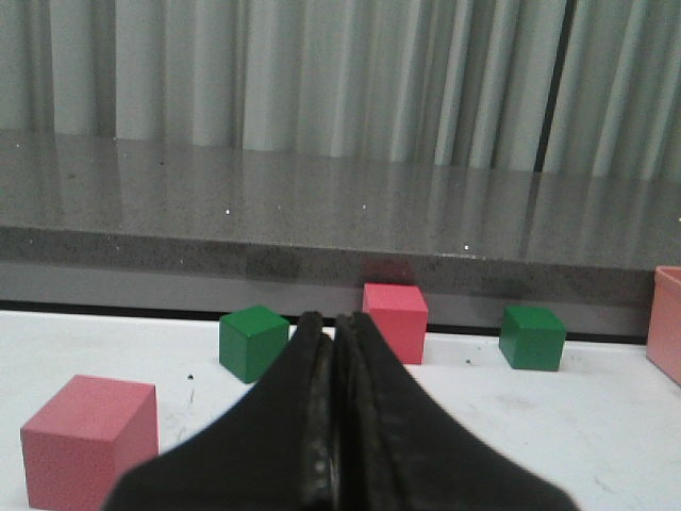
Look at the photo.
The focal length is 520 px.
1. What's the distance to the point at (353, 350) from the camera position? Round it. Tell me briefly.
Roughly 4 in.
2. From the viewpoint of this shot, is the point at (445, 55) under 30 in away?
No.
3. How far apart, point to point, are the point at (471, 363) and the point at (114, 330)? Round it. Answer in a sentence.
That's roughly 15 in.
4. the point at (575, 86) or the point at (114, 330) nearer to camera
Tell me briefly.
Closer: the point at (114, 330)
5. At what distance from the camera does the point at (471, 363) appear? Round it. Tell me briefly.
Close to 21 in.
6. Does the point at (396, 45) appear deeper in the image than the point at (236, 419)?
Yes.
